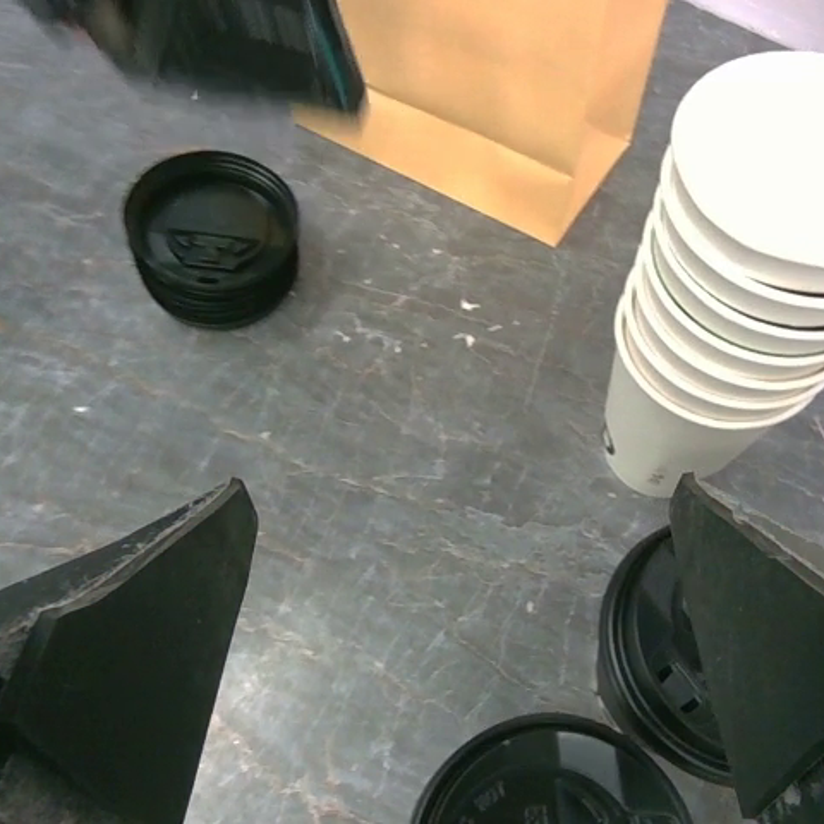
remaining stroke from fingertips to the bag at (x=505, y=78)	306 mm.
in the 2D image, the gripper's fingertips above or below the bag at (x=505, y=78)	Below.
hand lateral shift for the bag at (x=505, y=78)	Right: 21 mm.
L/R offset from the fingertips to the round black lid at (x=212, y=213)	Left: 144 mm.
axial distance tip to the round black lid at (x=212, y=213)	271 mm.
